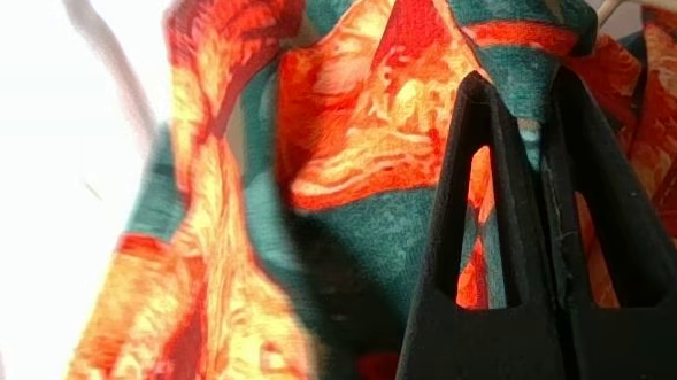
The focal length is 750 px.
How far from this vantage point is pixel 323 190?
0.168 metres

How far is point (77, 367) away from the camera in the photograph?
0.210 metres

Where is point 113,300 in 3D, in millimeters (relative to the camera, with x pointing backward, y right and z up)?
(-211, -58, -28)

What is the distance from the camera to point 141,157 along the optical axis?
22.9 centimetres

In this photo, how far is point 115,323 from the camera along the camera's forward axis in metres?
0.211

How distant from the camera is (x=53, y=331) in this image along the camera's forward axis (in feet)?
0.715

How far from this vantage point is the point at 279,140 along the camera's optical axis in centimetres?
17.8

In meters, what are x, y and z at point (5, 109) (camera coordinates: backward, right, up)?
(-0.229, -0.095, 0.024)

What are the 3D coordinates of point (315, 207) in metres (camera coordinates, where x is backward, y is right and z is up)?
(-0.168, -0.005, -0.004)

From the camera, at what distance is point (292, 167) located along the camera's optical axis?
0.573 ft

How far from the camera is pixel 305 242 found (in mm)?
168

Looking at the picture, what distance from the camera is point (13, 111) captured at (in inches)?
9.01
